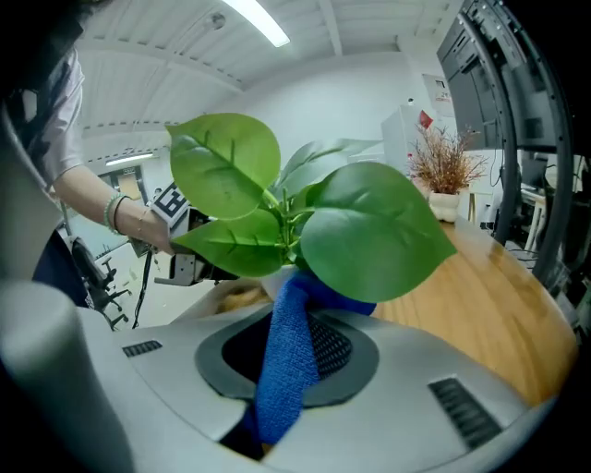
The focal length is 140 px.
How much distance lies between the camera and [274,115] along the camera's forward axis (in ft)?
5.495

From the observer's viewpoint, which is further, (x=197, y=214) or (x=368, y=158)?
(x=368, y=158)

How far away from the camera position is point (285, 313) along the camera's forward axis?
8.1 cm

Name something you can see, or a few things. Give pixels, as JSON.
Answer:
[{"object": "blue cloth", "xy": [288, 356]}]

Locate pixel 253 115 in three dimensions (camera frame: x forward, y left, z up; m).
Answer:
(1.744, 0.643, 1.931)

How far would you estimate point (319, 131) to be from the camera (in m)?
1.596

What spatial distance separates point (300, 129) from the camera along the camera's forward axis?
1.664 m

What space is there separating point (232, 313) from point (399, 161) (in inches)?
67.88

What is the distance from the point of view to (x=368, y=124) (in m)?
1.339

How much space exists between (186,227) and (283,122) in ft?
7.404

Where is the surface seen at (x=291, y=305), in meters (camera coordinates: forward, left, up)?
(0.087, 0.002, -0.046)

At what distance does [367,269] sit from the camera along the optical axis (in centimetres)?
8.5

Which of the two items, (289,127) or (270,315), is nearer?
(270,315)

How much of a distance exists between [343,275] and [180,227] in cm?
18.9

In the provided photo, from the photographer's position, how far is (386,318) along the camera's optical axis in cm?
13.0

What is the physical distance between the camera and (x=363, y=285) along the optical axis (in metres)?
0.086

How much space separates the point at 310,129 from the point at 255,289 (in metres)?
2.112

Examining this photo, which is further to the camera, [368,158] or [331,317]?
[368,158]
